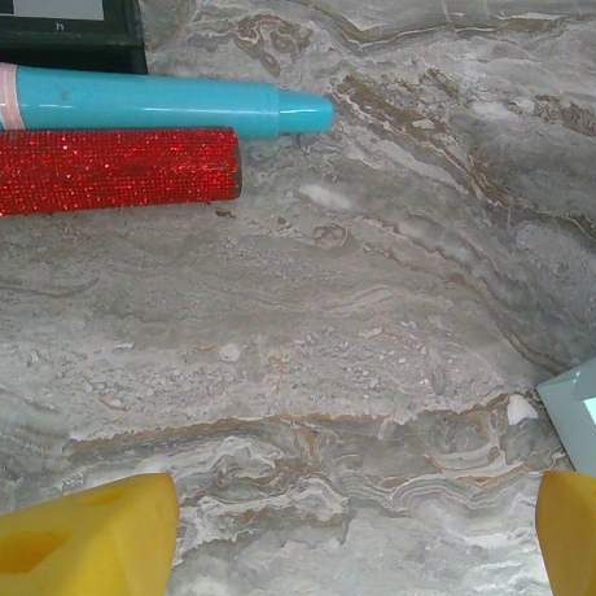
Query: If the gripper must move toward the smooth blue tube @ <55, 97>, should it shift right or left in the camera image?
Result: left
Query: Were the smooth blue tube @ <55, 97> exchanged with an item placed at the very middle of the picture, in which direction, left or right, would the smooth blue tube @ <55, 97> be carried?
Result: right
